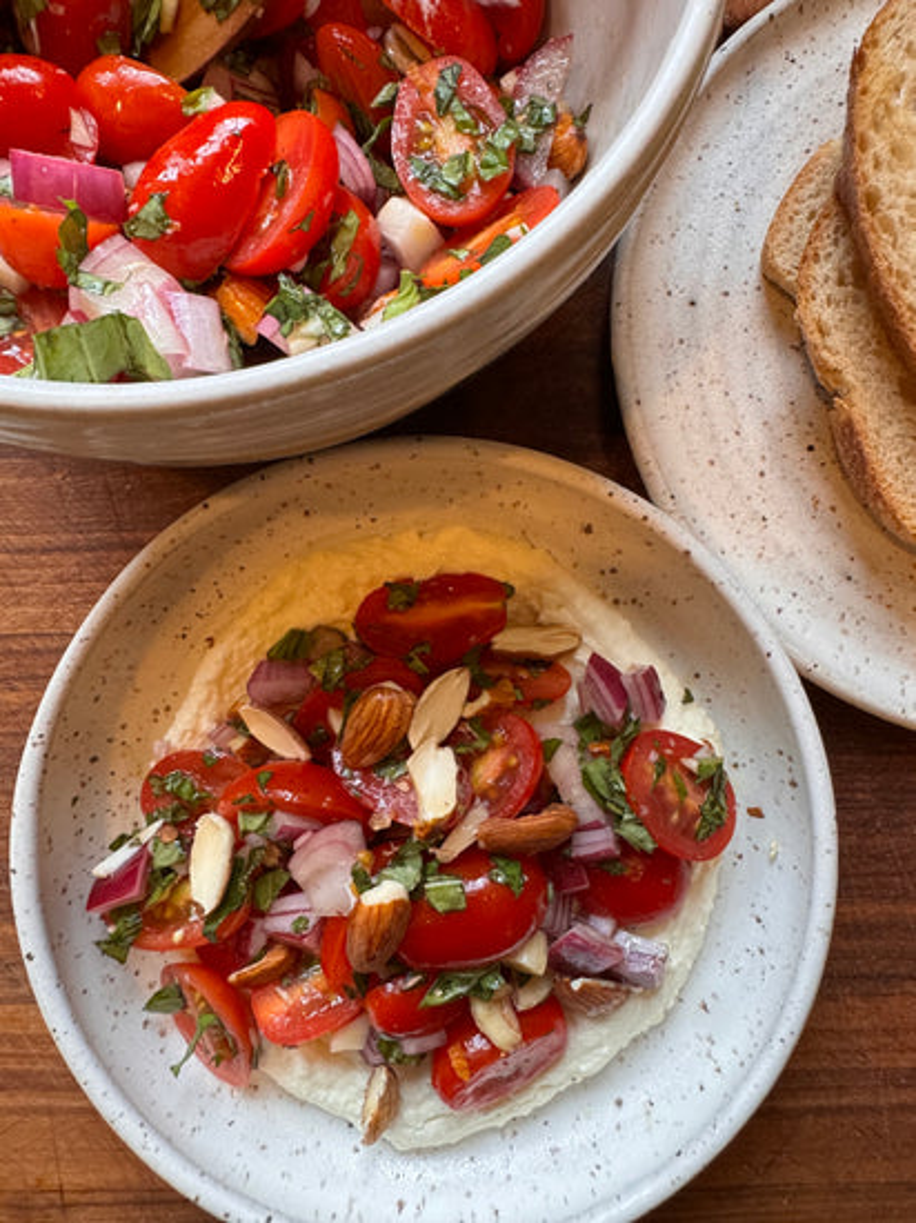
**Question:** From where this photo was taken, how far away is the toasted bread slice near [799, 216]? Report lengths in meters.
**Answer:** ~0.361 meters

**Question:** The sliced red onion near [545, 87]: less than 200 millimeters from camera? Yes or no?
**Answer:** No

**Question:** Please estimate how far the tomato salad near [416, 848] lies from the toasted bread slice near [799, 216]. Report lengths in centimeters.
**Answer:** ~15.4 centimeters

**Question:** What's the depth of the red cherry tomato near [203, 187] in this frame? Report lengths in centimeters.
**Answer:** ~30.0 centimeters

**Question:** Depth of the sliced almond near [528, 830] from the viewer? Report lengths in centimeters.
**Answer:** ~33.4 centimeters

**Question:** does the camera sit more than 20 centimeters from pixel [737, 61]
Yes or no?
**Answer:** Yes

